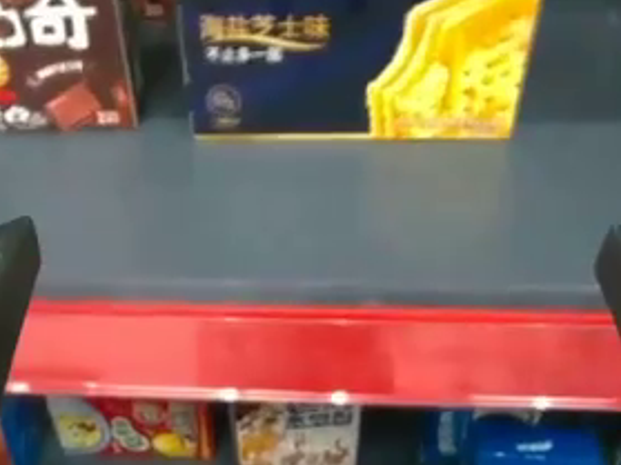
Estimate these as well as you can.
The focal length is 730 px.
> Tell me the distance from the viewpoint to the point at [375, 90]. (in cm)
Roughly 33.9 cm.
> Estimate depth: the point at [361, 199]. (in cm)
Roughly 32.2 cm.
> Taking depth into account, what's the distance between the point at [548, 170] and the point at [332, 183]? (in cm)
Roughly 9.9 cm.
